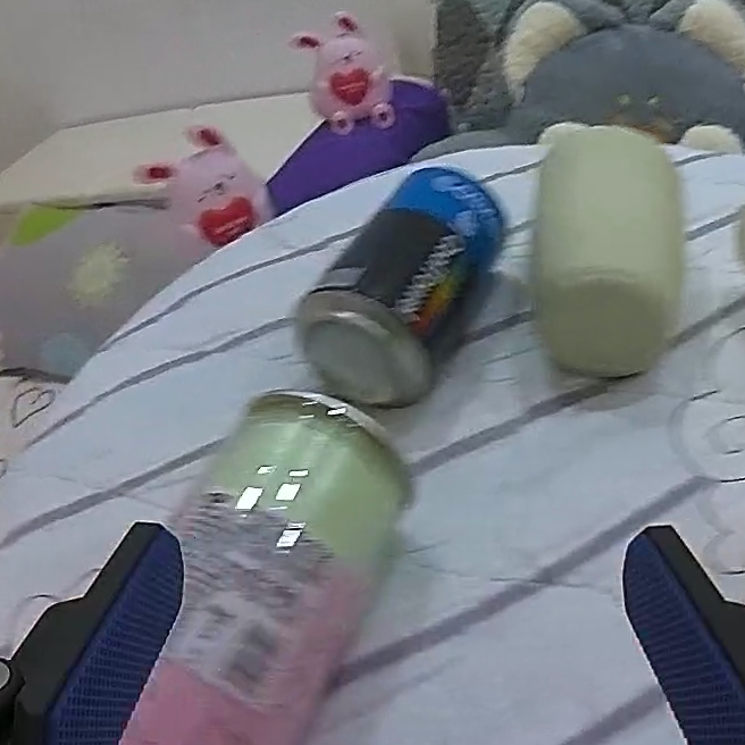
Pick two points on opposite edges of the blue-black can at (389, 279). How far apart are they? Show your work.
True size: about 6.1 cm
Endpoints: (340, 253), (465, 319)
Size in pixels = sqrt((465 - 340)^2 + (319 - 253)^2) = 141 px
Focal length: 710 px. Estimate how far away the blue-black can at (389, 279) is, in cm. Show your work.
Distance from the camera = focal length * true size / size in pixels = 710 * 6.1 / 141 = 30.7 cm
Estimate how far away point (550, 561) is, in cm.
23.5
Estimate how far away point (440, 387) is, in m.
0.31
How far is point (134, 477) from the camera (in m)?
0.29
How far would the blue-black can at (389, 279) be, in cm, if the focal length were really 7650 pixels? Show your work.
Distance from the camera = focal length * true size / size in pixels = 7650 * 6.1 / 141 = 331.0 cm
